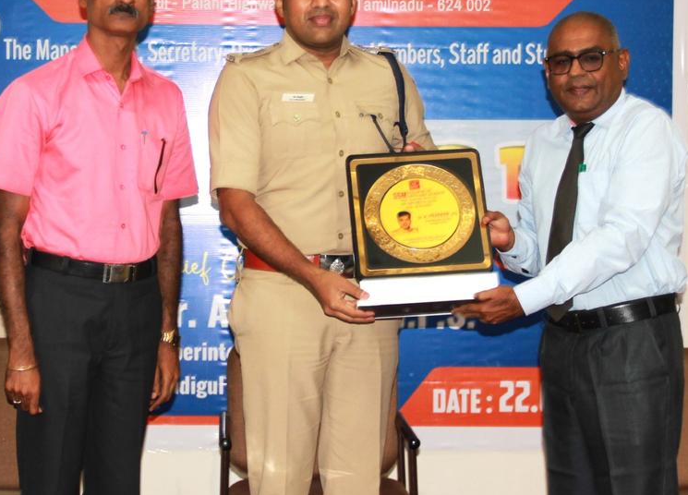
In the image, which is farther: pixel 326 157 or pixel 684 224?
pixel 684 224

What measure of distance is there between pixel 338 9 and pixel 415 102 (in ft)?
1.50

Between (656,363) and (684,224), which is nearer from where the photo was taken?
(656,363)

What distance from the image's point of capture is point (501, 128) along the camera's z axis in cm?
442

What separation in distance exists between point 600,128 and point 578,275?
1.68 ft

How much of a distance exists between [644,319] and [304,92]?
122cm

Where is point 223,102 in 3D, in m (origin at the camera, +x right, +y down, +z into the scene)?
(-0.36, -0.44, 3.13)

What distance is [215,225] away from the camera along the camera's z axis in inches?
174

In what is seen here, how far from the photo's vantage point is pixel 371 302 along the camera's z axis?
9.60 ft

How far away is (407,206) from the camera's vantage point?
9.84ft

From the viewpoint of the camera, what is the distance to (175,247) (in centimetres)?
345

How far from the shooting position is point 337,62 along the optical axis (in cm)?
321

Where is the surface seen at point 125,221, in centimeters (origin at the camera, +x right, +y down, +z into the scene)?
(-68, -8, 321)

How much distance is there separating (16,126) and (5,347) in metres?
1.12

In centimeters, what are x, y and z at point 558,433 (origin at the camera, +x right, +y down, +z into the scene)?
(68, 59, 338)

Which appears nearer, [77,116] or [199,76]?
[77,116]

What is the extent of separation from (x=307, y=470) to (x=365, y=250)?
27.4 inches

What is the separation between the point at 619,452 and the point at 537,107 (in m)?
1.72

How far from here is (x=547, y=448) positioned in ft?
11.3

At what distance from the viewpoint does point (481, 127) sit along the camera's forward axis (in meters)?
4.43

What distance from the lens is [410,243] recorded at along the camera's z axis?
299 cm
